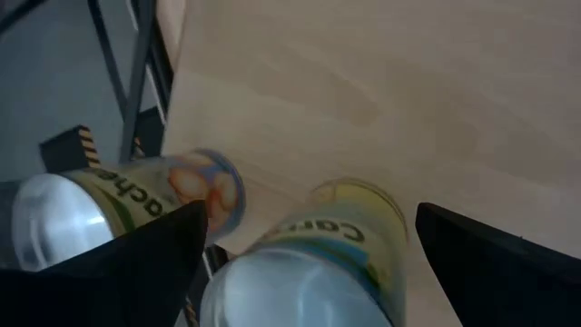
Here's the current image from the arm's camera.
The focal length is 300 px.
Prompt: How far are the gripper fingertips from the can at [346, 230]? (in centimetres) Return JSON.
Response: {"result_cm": 1}

